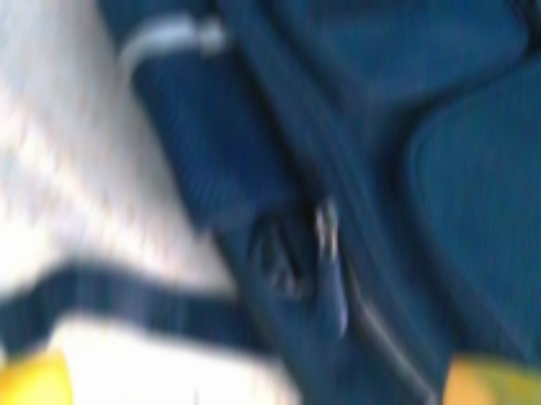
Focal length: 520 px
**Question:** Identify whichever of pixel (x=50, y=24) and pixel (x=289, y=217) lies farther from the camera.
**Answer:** Of the pair pixel (x=50, y=24) and pixel (x=289, y=217), the one farther out is pixel (x=50, y=24).

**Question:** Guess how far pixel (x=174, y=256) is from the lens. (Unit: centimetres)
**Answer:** From the viewpoint of this photo, pixel (x=174, y=256) is 23.3 centimetres away.

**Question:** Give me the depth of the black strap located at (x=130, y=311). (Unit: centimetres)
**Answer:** Along the camera's viewing axis, the black strap located at (x=130, y=311) is 21.8 centimetres out.

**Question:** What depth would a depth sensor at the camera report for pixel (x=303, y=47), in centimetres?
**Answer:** In this image, the depth of pixel (x=303, y=47) is roughly 20.0 centimetres.

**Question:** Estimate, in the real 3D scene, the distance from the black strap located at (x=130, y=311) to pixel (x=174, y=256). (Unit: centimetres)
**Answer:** The actual distance between the black strap located at (x=130, y=311) and pixel (x=174, y=256) is close to 3.2 centimetres.

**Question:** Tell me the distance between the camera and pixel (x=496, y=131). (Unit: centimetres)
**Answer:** The picture puts pixel (x=496, y=131) at a depth of 21.4 centimetres.

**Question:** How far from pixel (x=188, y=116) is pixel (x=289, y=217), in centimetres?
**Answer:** Taking depth into account, pixel (x=289, y=217) and pixel (x=188, y=116) are 5.6 centimetres apart.

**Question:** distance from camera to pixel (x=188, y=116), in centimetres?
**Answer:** Pixel (x=188, y=116) has a depth from the camera of 19.8 centimetres.

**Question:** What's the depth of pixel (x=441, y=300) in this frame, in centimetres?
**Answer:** The z-distance from the camera to pixel (x=441, y=300) is 19.2 centimetres.

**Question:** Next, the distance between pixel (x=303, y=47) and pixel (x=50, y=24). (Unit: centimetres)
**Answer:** The vector from pixel (x=303, y=47) to pixel (x=50, y=24) has a length of 12.5 centimetres.

